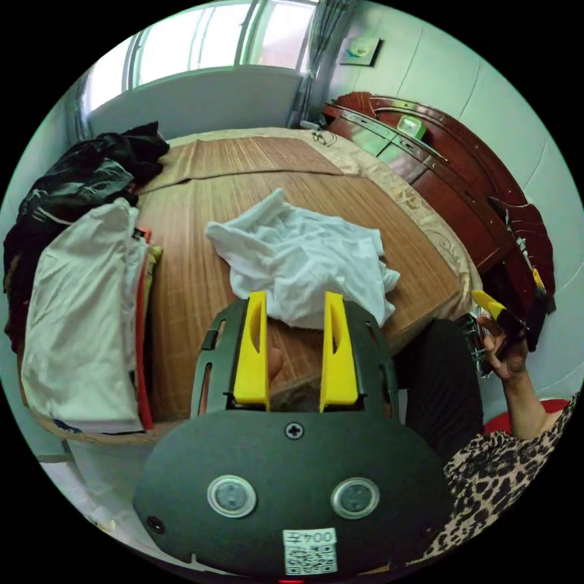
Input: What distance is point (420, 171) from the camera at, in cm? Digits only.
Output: 76.8
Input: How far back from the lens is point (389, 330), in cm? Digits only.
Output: 41.6
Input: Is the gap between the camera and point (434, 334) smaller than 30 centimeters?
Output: No.
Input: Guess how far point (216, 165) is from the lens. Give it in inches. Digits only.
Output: 25.6
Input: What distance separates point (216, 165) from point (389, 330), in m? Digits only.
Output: 1.012
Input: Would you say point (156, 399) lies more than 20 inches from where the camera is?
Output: No.
